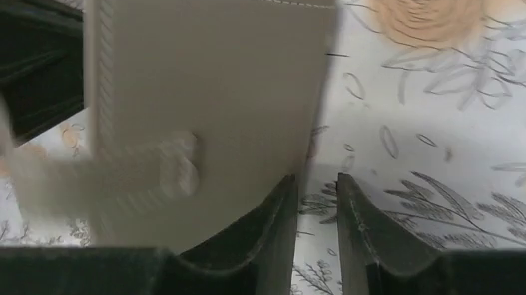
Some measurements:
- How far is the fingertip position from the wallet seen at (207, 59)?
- approximately 0.063 meters
